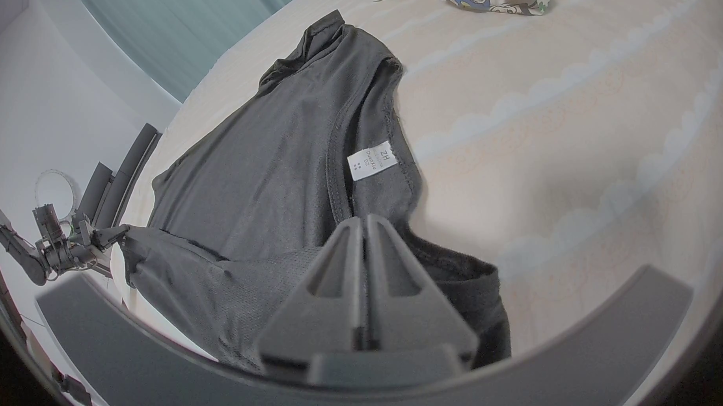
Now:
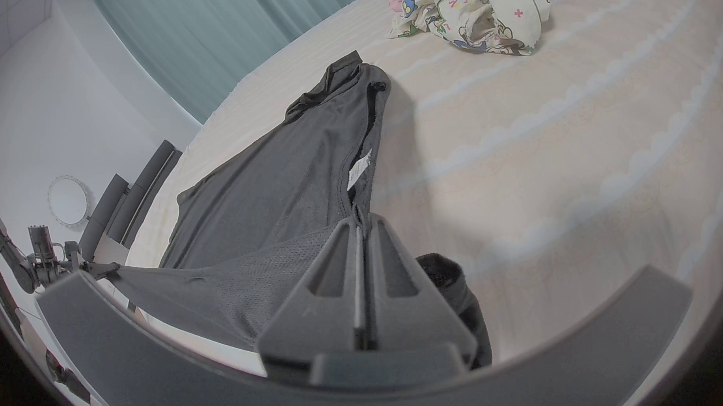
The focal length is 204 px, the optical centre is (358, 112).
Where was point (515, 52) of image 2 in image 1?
[524, 11]
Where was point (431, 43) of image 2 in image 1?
[425, 3]
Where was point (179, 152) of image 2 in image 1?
[160, 135]
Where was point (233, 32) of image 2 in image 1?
[213, 6]
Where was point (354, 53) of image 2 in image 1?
[335, 13]
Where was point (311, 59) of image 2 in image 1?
[291, 28]
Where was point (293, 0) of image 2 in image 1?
out of view
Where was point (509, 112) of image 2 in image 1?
[524, 75]
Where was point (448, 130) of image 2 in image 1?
[450, 96]
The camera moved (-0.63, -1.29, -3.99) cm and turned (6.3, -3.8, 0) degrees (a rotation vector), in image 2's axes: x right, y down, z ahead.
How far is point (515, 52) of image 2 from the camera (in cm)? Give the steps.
Match in image 1: (524, 11)
Lens distortion: too large to triangulate
Depth by eye ≈ 18.5 cm
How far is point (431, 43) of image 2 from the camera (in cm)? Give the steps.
Match in image 1: (425, 3)
Lens distortion: too large to triangulate
Depth by eye ≈ 29.5 cm
